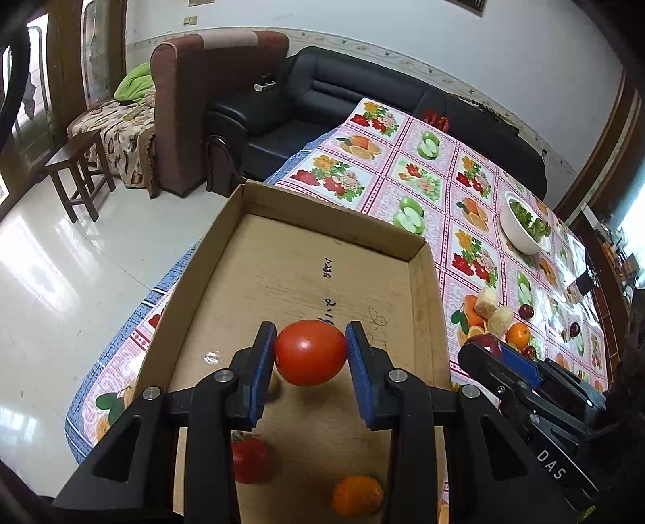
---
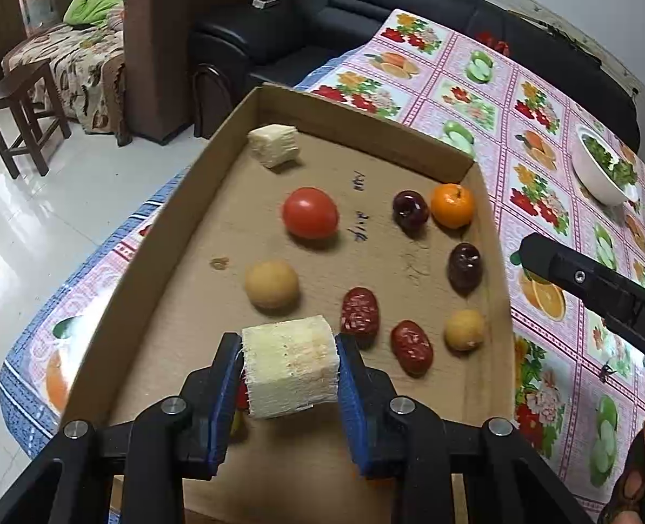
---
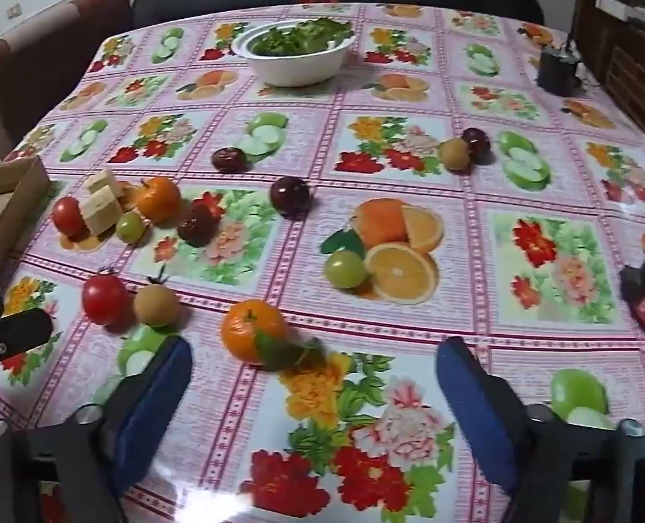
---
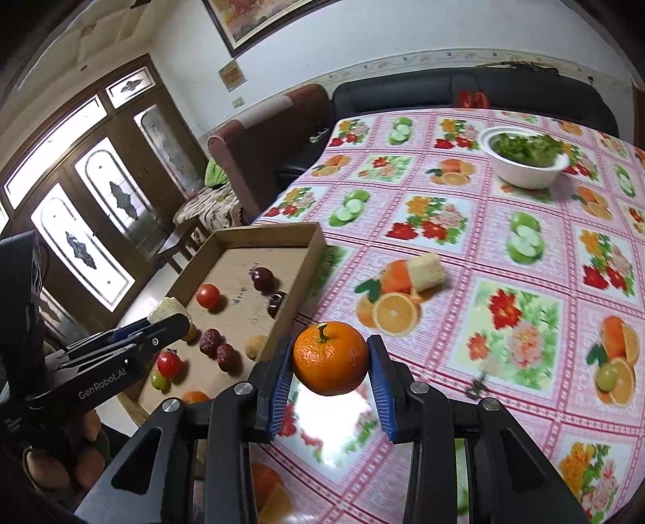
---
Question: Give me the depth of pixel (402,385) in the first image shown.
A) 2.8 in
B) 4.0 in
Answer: A) 2.8 in

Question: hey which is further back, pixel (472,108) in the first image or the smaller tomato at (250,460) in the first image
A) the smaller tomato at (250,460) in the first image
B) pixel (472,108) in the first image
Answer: B) pixel (472,108) in the first image

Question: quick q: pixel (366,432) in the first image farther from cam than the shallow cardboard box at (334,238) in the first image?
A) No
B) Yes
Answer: A) No

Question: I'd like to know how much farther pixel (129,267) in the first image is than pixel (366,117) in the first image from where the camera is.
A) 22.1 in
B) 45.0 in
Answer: A) 22.1 in

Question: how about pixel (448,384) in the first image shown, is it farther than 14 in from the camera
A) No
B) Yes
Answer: A) No

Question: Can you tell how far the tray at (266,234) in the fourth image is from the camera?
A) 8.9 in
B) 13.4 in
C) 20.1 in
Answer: B) 13.4 in

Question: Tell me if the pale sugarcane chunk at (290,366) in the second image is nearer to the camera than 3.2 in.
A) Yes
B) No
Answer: B) No

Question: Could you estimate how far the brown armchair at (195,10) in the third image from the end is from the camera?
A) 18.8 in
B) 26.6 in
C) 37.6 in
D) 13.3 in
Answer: C) 37.6 in

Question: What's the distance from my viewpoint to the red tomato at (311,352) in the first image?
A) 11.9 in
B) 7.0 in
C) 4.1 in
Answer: C) 4.1 in

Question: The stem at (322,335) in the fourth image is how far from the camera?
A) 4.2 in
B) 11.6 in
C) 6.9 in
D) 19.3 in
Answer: A) 4.2 in

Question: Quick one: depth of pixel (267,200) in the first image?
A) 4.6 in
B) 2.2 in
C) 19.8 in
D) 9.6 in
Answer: D) 9.6 in

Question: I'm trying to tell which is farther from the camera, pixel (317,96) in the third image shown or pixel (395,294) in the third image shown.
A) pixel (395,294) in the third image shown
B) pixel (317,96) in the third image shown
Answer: B) pixel (317,96) in the third image shown

